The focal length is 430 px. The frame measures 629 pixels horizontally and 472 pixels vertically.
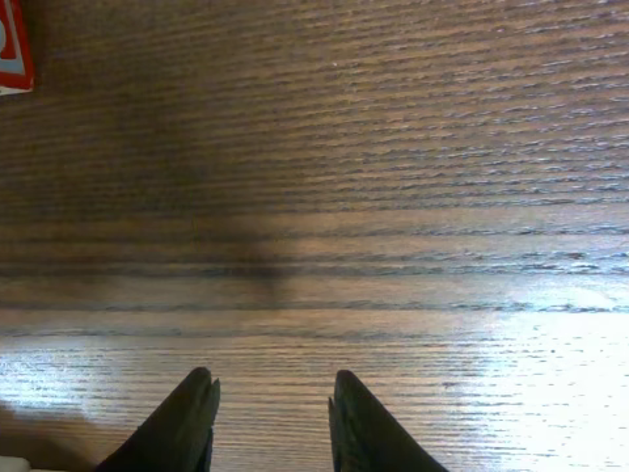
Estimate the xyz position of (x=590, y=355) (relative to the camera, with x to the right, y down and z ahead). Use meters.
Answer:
(0.072, 0.031, 0.118)

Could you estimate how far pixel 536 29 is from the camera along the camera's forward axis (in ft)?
0.329

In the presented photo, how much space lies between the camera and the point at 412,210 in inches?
4.41

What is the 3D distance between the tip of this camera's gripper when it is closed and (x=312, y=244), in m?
0.040

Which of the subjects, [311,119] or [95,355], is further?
[95,355]

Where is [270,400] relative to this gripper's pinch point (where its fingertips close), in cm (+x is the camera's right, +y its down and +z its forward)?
(-0.3, 1.6, 3.5)

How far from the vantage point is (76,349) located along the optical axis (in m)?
0.130

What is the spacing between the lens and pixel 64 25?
106mm

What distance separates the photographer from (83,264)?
123 millimetres

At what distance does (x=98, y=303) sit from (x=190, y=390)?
6.5 cm

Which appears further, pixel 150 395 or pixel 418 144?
pixel 150 395

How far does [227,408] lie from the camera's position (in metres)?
0.132

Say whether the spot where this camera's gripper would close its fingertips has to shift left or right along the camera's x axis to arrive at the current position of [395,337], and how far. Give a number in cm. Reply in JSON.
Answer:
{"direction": "right", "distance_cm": 3.2}

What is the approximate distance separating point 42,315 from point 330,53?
11.8 cm

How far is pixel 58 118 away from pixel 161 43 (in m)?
0.037

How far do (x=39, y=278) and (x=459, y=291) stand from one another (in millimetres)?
125

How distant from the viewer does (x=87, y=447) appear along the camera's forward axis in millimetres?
140

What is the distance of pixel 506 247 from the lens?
0.370 feet

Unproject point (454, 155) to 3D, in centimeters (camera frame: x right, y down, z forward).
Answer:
(3.4, -2.0, 10.8)

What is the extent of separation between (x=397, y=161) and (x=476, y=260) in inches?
1.28

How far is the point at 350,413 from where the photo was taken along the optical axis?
0.243 ft

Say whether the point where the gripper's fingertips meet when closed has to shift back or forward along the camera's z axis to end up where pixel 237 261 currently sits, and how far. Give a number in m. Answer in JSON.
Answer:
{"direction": "forward", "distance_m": 0.025}

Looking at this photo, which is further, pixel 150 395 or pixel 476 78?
pixel 150 395

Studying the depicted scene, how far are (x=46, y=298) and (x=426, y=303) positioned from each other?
0.115 meters

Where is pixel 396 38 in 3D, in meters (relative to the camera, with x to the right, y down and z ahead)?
(0.019, -0.047, 0.102)
